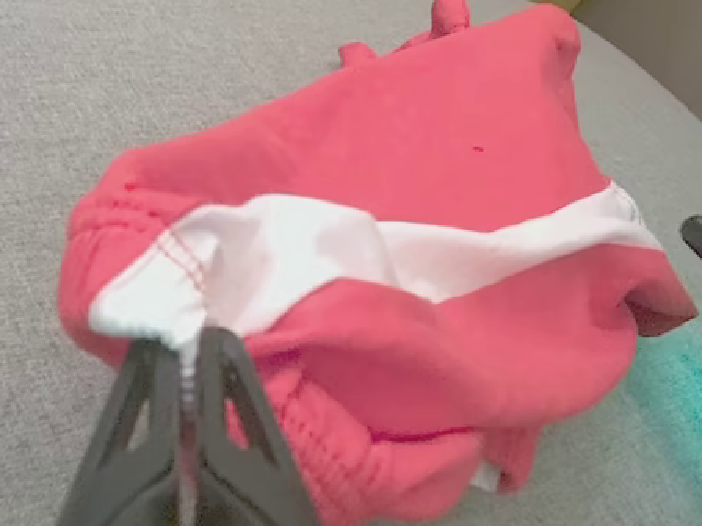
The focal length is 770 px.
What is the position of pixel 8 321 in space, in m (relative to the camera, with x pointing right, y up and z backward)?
(-0.086, -0.015, -0.182)

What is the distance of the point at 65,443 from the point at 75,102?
0.129m

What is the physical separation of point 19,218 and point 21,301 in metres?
0.029

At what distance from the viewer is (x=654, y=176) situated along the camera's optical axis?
54.3 cm

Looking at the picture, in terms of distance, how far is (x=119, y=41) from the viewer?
0.291m

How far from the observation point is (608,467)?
0.309 m

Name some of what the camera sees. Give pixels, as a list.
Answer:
- shorts (439,154)
- bunched waistband (163,302)

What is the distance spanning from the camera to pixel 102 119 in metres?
0.252

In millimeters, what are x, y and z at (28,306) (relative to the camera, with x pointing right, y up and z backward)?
(-83, -11, -188)

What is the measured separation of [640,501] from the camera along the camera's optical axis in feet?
1.019

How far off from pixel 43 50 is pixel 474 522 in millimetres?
215

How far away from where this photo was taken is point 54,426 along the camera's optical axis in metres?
0.172

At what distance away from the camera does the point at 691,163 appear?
0.614m

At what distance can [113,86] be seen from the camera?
26.8cm
